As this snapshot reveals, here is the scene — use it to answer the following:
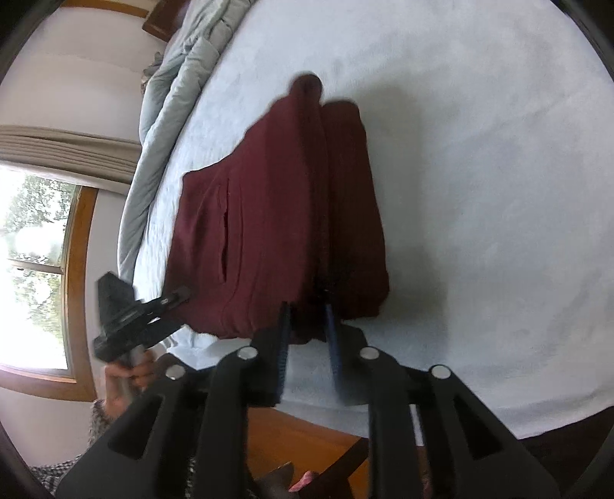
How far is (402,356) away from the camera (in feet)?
0.483

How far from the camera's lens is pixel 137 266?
771mm

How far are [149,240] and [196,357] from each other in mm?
537

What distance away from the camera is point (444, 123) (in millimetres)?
138

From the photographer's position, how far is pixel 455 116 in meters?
0.131

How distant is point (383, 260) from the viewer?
0.158 metres

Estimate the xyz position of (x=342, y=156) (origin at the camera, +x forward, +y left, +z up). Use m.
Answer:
(0.166, -0.026, 0.071)

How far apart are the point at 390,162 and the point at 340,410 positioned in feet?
0.697

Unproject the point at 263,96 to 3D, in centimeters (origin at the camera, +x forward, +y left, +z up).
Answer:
(35.1, 8.0, 27.9)

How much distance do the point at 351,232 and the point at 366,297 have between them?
4.6cm

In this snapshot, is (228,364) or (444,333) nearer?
(228,364)

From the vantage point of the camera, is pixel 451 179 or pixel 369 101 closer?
pixel 451 179

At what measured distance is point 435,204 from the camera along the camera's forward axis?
0.143 metres

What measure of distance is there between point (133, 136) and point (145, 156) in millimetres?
972

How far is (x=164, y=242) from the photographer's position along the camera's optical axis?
0.562 m

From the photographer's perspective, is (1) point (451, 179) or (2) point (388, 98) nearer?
(1) point (451, 179)

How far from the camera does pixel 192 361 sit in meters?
0.386

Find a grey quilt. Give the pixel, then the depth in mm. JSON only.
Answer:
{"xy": [173, 77], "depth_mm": 754}

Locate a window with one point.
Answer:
(35, 269)
